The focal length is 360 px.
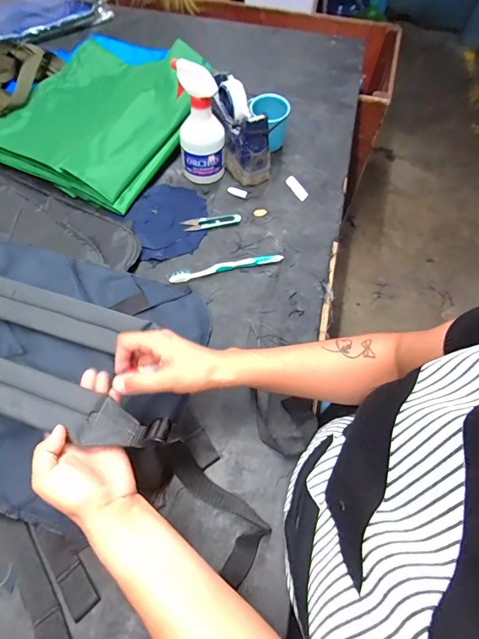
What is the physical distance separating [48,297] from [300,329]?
348 millimetres

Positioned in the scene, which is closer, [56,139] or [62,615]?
[62,615]

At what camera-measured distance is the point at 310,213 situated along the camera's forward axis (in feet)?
2.066

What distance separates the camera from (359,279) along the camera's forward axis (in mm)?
1562

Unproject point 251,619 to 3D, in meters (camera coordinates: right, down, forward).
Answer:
(0.009, 0.239, 0.302)

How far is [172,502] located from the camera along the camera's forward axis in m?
0.405

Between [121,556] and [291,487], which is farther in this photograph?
[291,487]

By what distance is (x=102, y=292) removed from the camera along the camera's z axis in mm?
492

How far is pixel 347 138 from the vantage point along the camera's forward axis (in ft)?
2.543

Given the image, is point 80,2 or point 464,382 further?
point 80,2

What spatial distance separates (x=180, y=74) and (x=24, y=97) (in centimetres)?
39.8

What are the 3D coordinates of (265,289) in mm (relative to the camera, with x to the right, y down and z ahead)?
(39, -47, 539)

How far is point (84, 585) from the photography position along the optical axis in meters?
0.361

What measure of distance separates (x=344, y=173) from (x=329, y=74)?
386 millimetres

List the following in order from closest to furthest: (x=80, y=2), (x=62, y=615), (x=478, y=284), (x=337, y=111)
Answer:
(x=62, y=615) → (x=337, y=111) → (x=80, y=2) → (x=478, y=284)

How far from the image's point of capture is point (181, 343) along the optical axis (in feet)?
1.213

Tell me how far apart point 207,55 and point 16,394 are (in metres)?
1.109

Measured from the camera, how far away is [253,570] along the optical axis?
0.385 m

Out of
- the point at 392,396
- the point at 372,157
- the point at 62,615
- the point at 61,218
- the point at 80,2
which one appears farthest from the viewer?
the point at 372,157

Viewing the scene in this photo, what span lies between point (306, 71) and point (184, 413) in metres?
0.900

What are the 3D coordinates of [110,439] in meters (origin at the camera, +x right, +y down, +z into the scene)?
(-0.131, 0.119, 0.362)

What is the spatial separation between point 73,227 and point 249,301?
0.308m

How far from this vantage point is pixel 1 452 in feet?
1.288
